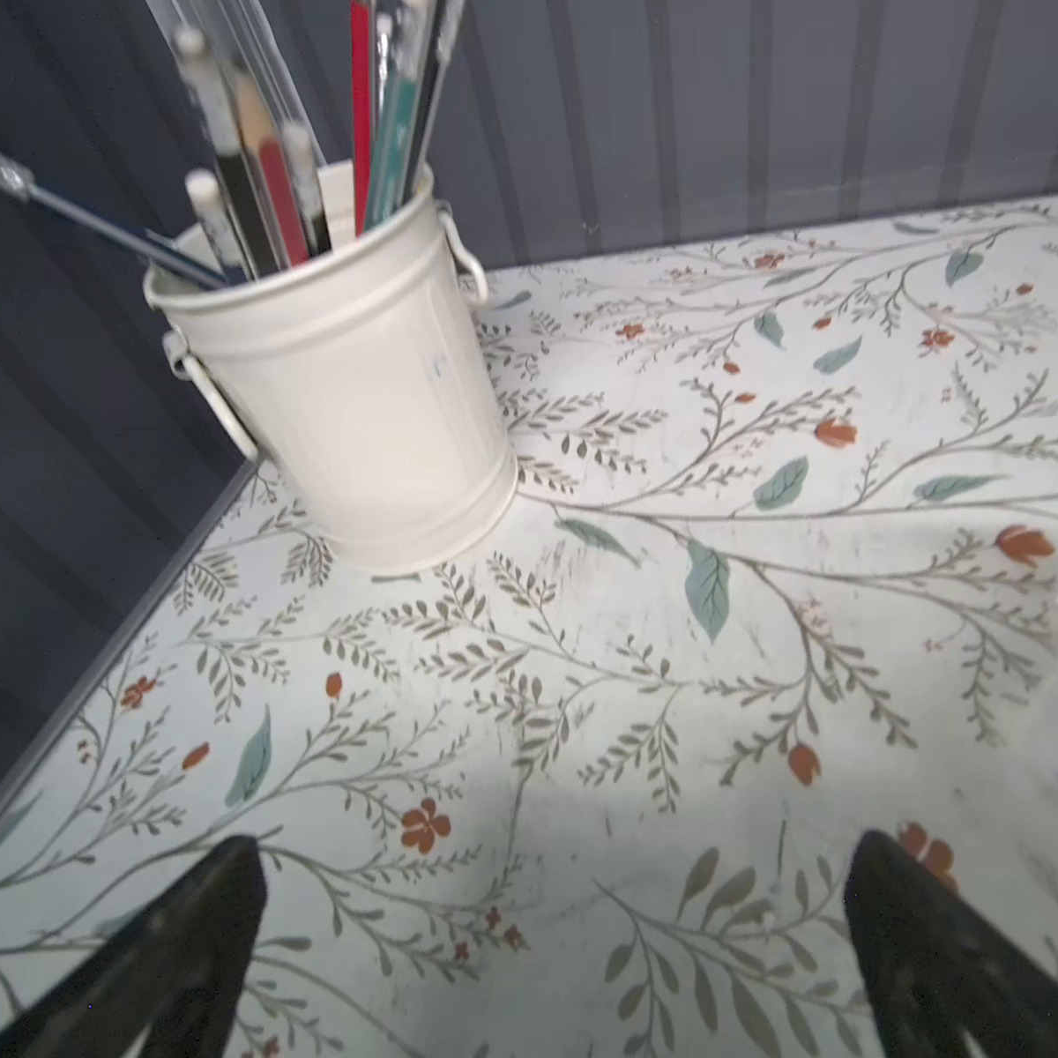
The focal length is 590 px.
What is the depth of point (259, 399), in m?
0.187
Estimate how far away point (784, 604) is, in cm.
19.2
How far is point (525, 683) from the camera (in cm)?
19.4
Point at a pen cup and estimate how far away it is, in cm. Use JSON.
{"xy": [331, 358], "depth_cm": 17.8}
